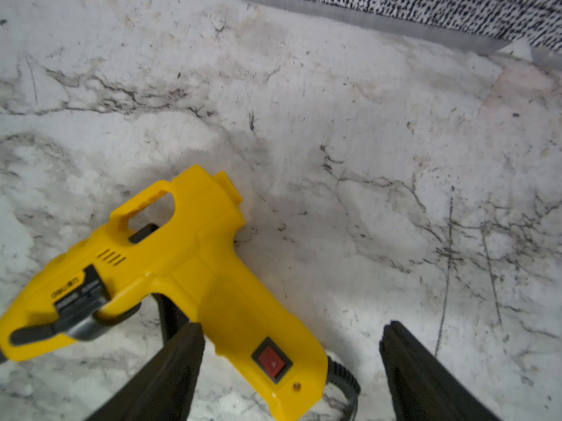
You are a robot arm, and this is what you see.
Along the viewing direction, how far away is the spot at pixel <172, 148>? Answer: ~13.0 cm
If I drew a straight line from the spot at pixel <172, 148> to the spot at pixel <561, 182>, how long would it be? Answer: ~21.1 cm
So how far away from us is the spot at pixel <104, 359> in this picture? Answer: ~12.5 cm
Could you estimate how far the spot at pixel <357, 55> is from the camera? Answer: ~12.9 cm
For the log: distance between the spot at pixel <390, 56> and the spot at pixel <100, 154>? Answer: ~16.7 cm
How far does the spot at pixel <390, 56> lie from the point of view of this shot? Answer: ~12.8 cm
What is the true 3D distance from the spot at pixel <483, 86> to the spot at pixel <357, 55>? Answer: ~7.3 cm
How far is the spot at pixel <561, 182> from me, looking through this camera? Answer: ~11.9 cm
